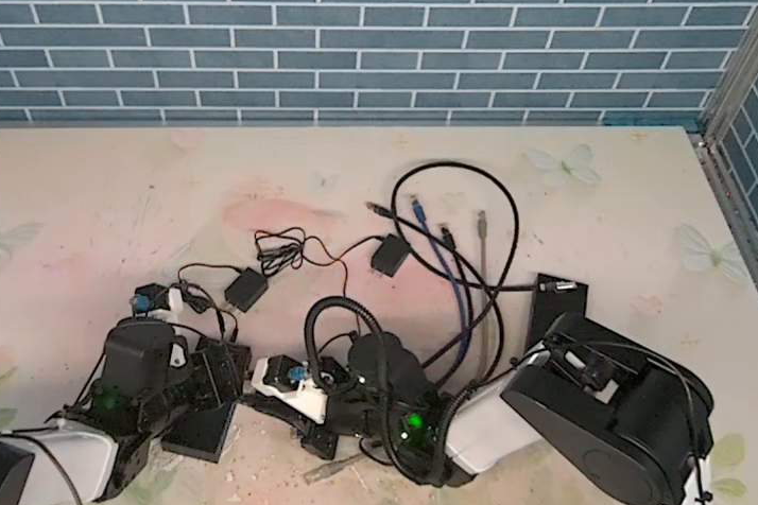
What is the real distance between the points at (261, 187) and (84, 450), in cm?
59.1
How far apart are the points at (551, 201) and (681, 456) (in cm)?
64.0
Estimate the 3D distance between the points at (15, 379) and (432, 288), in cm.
54.6
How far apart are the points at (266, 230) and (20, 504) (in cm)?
63.0
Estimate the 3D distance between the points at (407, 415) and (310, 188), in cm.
46.0
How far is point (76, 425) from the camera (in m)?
0.66
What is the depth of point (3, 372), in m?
0.97
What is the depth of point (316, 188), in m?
1.17
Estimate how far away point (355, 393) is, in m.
0.85
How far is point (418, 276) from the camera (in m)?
1.07
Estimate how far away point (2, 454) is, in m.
0.49
